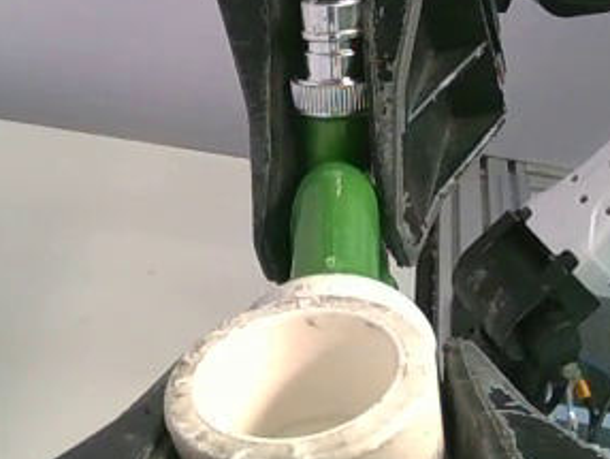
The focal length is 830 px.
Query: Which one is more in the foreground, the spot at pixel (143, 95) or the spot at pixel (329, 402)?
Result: The spot at pixel (329, 402).
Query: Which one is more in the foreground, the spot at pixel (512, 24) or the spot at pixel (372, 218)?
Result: The spot at pixel (372, 218).
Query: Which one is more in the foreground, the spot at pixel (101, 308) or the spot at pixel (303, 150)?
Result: The spot at pixel (303, 150).
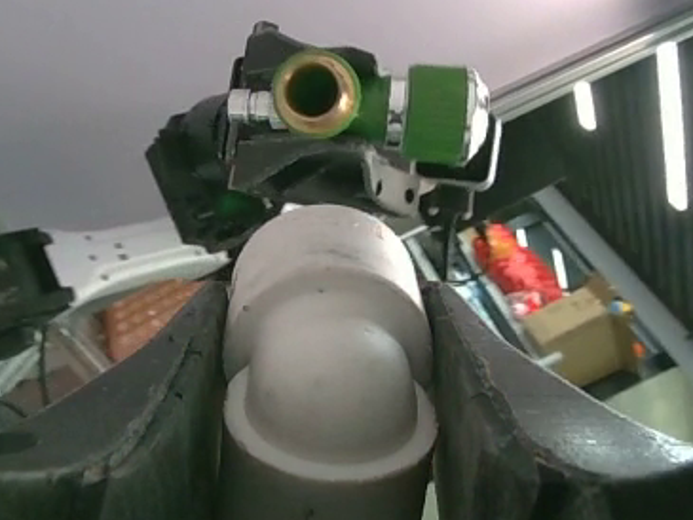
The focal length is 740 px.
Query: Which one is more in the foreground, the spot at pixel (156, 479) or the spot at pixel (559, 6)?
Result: The spot at pixel (156, 479).
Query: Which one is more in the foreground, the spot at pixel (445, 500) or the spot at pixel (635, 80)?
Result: The spot at pixel (445, 500).
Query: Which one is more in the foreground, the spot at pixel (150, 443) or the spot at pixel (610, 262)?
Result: The spot at pixel (150, 443).
